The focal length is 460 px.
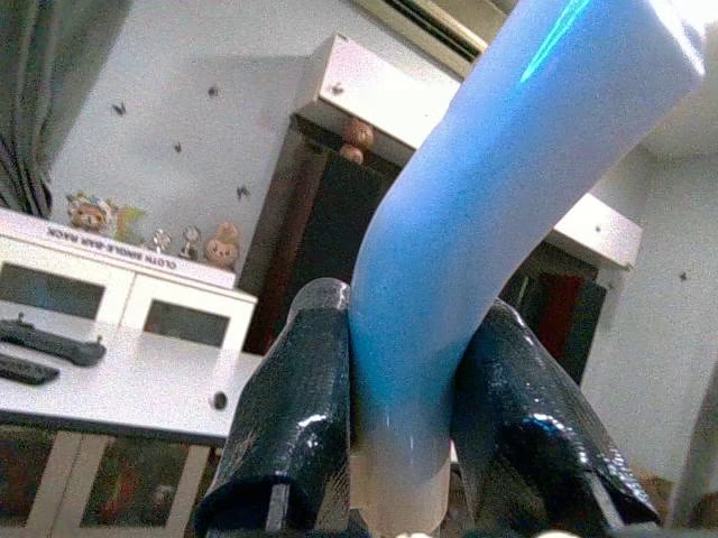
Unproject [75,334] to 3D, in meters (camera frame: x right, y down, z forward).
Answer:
(-0.597, 0.148, 0.942)

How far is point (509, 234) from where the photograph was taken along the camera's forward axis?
6.3 cm

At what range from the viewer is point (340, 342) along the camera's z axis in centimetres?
7.0

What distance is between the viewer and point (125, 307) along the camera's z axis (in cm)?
120.0

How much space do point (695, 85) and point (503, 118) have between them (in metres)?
0.028

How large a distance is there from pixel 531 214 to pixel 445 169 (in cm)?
1.4

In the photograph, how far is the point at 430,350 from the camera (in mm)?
69

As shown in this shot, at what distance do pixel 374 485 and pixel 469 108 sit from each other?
0.221 feet

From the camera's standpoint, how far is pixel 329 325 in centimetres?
7.3

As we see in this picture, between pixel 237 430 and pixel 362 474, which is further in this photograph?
pixel 362 474

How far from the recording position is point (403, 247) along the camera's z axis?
0.211 feet

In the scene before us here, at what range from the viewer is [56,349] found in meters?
0.796

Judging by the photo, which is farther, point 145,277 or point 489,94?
point 145,277

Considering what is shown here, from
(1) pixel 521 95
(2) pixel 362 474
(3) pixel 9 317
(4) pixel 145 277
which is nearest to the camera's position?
(1) pixel 521 95

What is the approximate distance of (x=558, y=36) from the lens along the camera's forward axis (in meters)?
0.057

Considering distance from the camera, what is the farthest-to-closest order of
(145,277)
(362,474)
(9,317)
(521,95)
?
(145,277), (9,317), (362,474), (521,95)

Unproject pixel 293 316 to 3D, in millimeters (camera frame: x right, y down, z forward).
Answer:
(-11, 9, 77)

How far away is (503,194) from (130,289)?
1314 mm

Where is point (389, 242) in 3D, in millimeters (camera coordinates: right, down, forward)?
(4, -3, 65)

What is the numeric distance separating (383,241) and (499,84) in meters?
0.027

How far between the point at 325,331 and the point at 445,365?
2.0 cm

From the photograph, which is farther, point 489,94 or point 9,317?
point 9,317

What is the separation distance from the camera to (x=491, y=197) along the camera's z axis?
0.061 metres
